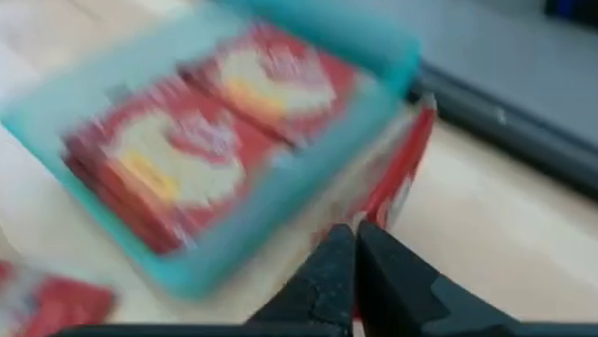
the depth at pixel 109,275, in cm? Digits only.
25.8
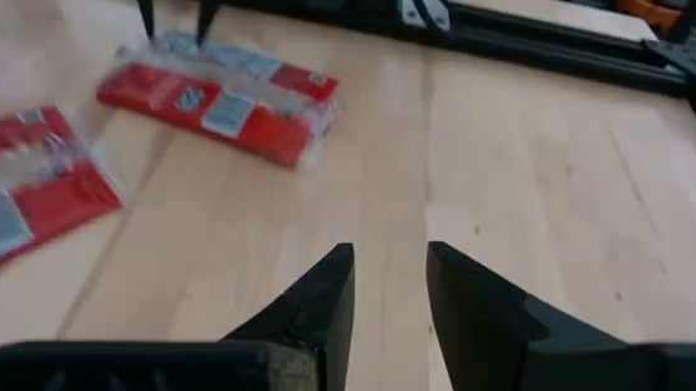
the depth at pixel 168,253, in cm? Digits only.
23.3
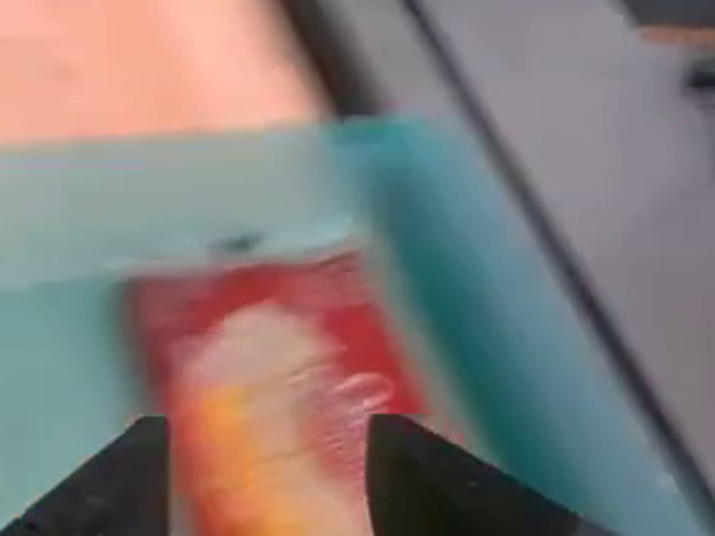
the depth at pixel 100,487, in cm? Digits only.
7.6
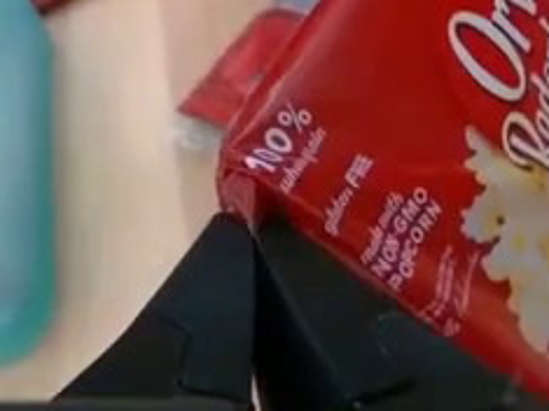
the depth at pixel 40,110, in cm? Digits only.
28.6
